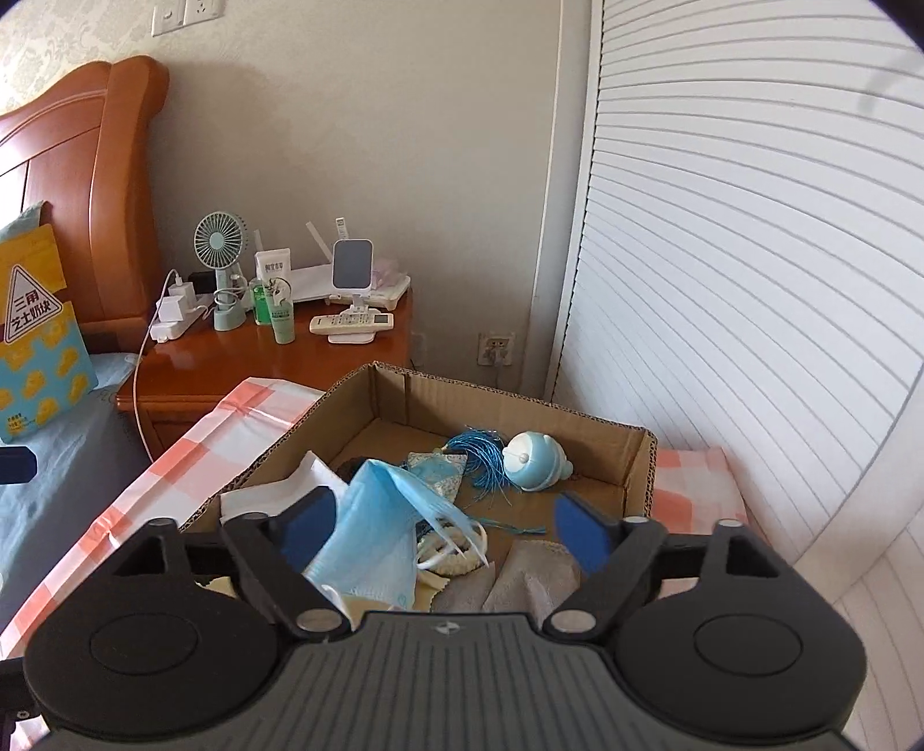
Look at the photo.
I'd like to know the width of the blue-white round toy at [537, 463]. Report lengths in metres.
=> 0.047 metres
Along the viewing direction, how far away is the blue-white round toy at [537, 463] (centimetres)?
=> 31.4 centimetres
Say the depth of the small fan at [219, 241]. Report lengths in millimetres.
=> 633 millimetres
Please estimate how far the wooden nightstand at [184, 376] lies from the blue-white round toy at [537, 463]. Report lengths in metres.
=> 0.556 metres
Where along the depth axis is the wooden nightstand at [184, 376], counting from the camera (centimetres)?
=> 58.1 centimetres
